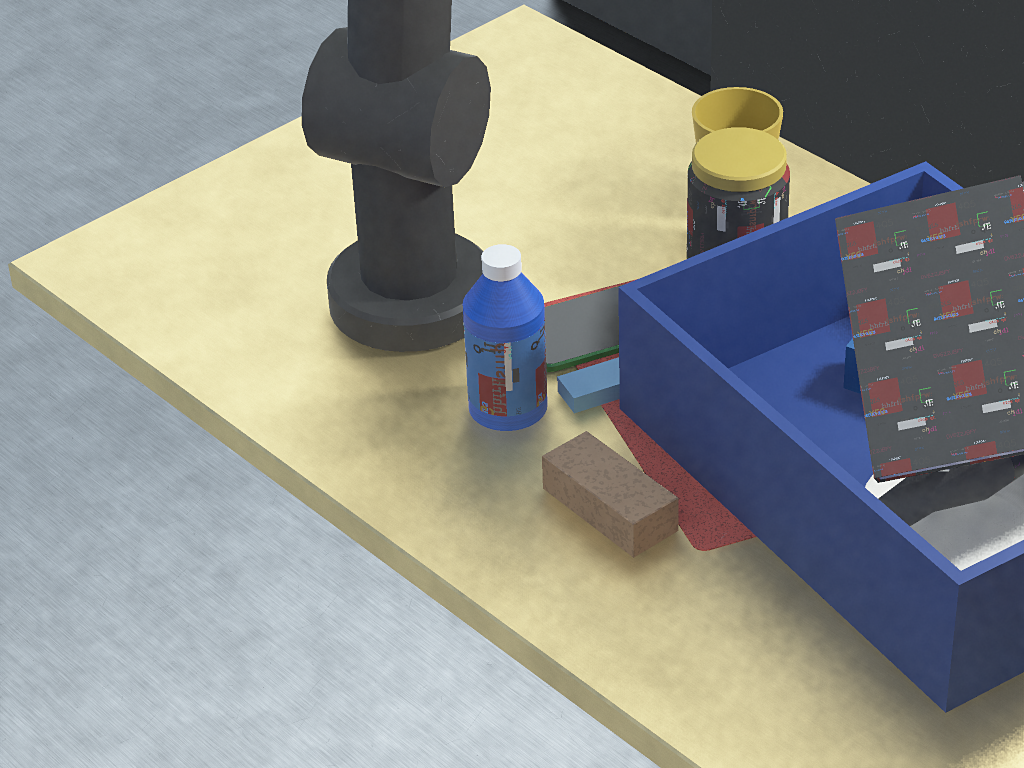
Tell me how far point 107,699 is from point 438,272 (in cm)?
121.1

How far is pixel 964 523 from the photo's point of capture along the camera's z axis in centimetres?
187.9

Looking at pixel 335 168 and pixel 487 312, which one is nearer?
pixel 487 312

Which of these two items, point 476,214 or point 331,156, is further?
point 476,214

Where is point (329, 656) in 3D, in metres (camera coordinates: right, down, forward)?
(-0.226, 0.338, 3.139)

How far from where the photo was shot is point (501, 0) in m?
4.377

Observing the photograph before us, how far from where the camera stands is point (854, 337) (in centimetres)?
184.7

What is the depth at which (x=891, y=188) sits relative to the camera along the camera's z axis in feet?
6.665

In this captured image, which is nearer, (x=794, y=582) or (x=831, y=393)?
(x=794, y=582)

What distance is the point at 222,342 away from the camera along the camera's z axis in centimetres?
209.6

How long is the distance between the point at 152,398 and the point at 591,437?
67.54 inches

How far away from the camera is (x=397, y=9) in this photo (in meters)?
1.923

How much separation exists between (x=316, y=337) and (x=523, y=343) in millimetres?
229

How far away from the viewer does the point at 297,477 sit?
1963 millimetres

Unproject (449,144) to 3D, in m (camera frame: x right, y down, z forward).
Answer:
(-0.049, -0.187, 1.975)

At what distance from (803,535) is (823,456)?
0.079m

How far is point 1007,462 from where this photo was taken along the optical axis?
1.832 m
